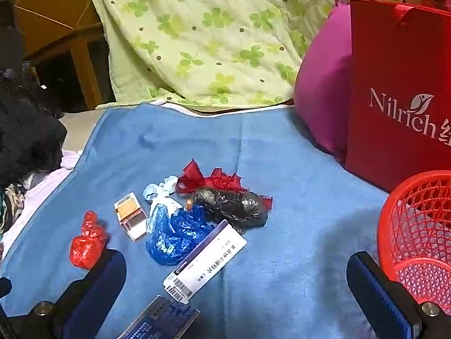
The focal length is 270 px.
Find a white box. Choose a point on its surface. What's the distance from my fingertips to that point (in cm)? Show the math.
Where the fingertips would meet: pixel (237, 246), depth ~ 12.9 cm
White box: pixel (206, 260), depth ~ 33.9 cm
Ahead = object depth - fingertip depth = 33.9 - 12.9 = 21.0 cm
Right of the fingertips ~ -3.8 cm
Down from the fingertips ~ 7.9 cm
Distance = sqrt(ahead**2 + right**2 + down**2) = sqrt(21.0**2 + (-3.8)**2 + 7.9**2) = 22.8 cm
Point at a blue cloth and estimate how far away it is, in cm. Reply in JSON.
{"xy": [274, 153], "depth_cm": 59.7}
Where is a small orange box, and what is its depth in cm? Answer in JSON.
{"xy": [131, 216], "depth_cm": 42.8}
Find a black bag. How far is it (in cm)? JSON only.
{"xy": [232, 205], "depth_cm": 39.1}
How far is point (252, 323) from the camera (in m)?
0.283
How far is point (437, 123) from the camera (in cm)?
27.1
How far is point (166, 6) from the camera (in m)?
0.944
